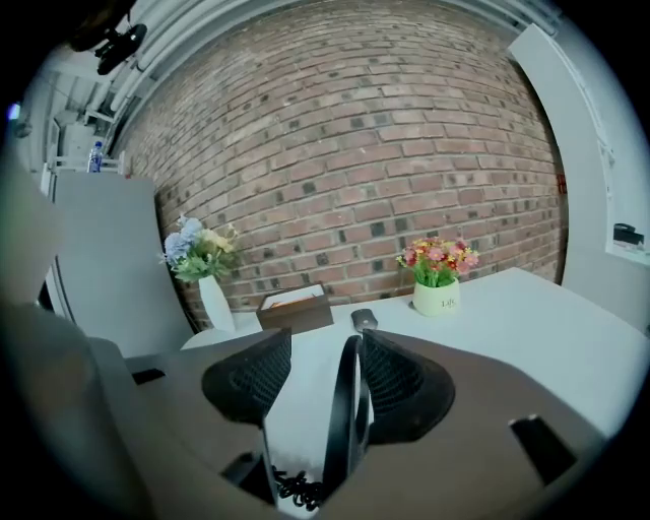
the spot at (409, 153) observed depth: 0.381 meters.
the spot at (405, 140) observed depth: 0.373 meters.
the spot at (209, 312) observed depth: 0.405 meters.
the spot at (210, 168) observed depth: 0.478 meters.
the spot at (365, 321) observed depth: 0.348 meters.
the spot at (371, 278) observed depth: 0.484 meters.
